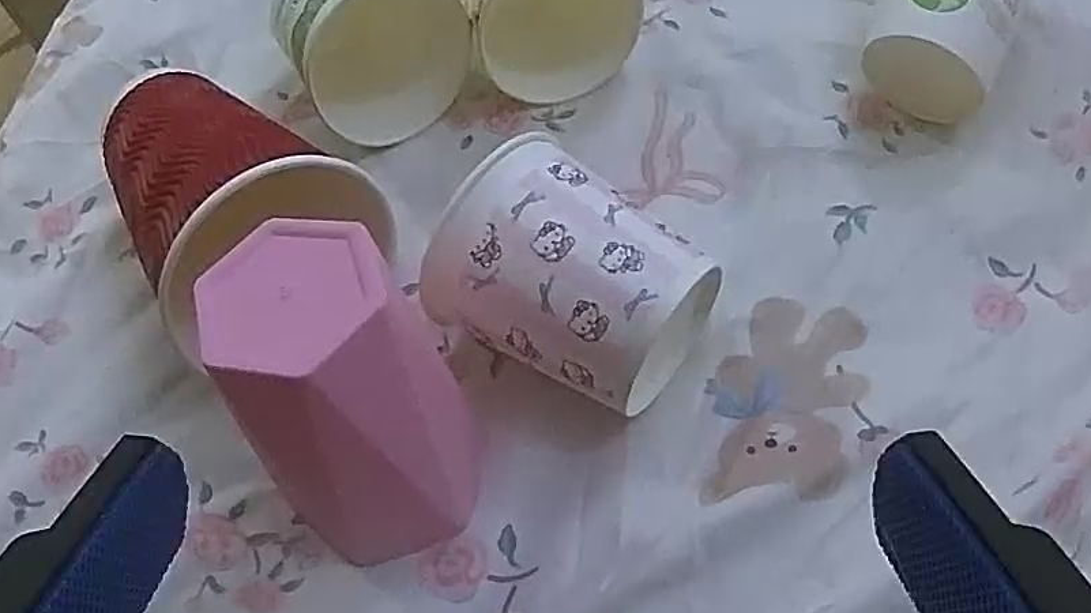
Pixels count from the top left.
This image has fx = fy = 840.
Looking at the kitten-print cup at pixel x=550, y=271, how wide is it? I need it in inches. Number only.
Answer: 2.2
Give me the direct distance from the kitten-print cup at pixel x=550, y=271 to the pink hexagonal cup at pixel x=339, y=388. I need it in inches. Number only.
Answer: 2.8
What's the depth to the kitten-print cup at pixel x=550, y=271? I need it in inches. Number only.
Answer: 9.2
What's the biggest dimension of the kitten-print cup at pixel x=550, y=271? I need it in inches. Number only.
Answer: 3.4
